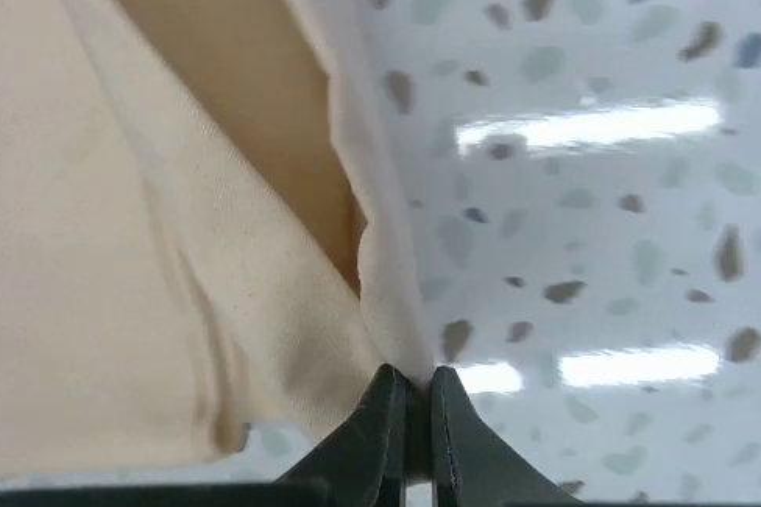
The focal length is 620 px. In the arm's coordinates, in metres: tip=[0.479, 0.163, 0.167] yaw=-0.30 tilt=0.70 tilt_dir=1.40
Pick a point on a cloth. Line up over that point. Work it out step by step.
Cloth: at (203, 141)
Spot straight below the gripper: (459, 286)
Gap right in the picture: about -0.066 m
Gap up in the picture: about 0.060 m
Picture right, in the arm's axes = (cos(yaw), sin(yaw)) = (cos(-0.30), sin(-0.30)) = (0.955, -0.296)
Picture up, in the arm's axes = (-sin(yaw), cos(yaw)) = (0.296, 0.955)
Move = gap right * picture right + gap up * picture up = -0.066 * (0.955, -0.296) + 0.060 * (0.296, 0.955) = (-0.045, 0.077) m
Goal = tip + move = (0.479, 0.163) + (-0.045, 0.077) = (0.434, 0.240) m
Distance to move = sqrt((-0.045)^2 + 0.077^2) = 0.089 m
Lined up before moving (within 0.02 m)? 0.089 >= 0.02, so no
